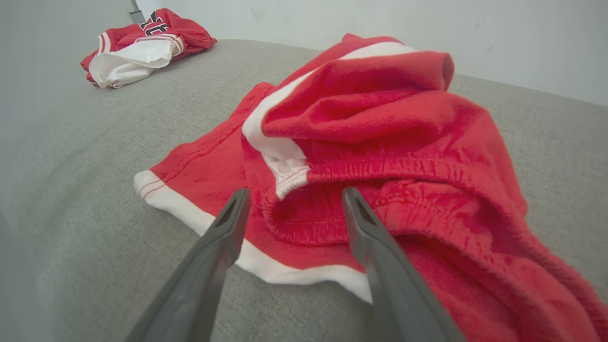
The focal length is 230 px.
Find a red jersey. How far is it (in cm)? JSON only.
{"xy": [142, 42], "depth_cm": 35.0}
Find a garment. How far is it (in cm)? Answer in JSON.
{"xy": [380, 128], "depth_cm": 12.3}
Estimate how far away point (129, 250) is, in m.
0.155
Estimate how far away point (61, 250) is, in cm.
16.7
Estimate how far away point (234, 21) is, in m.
0.696
